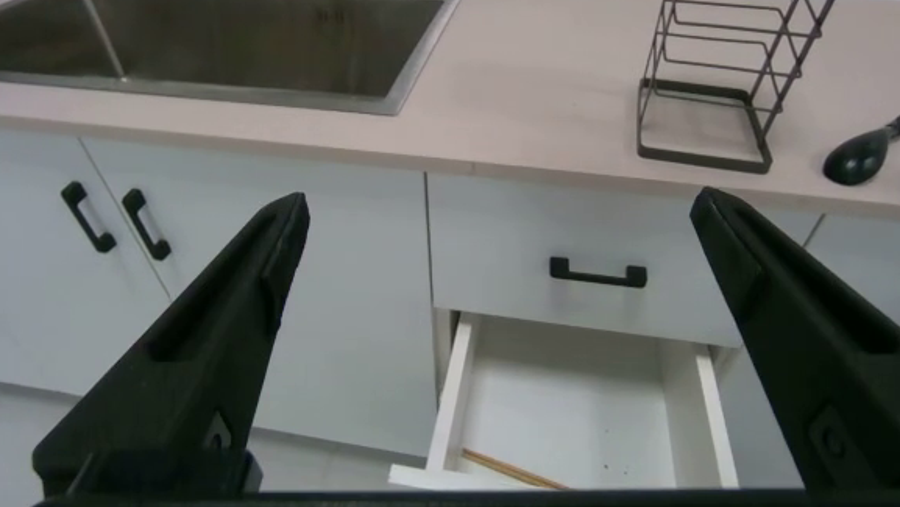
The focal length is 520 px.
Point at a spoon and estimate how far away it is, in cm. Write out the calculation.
Pixel: (868, 147)
Opposite edges: (863, 132), (881, 169)
Size in the image = sqrt((881 - 863)^2 + (169 - 132)^2) = 41 px
Physical size: about 3.6 cm
Distance = focal length * physical size / size in the image = 520 * 3.6 / 41 = 45.7 cm
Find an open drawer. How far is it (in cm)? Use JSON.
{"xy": [587, 412], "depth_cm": 72.5}
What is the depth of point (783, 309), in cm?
9.6
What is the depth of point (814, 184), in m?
0.450
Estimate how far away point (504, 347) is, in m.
0.793
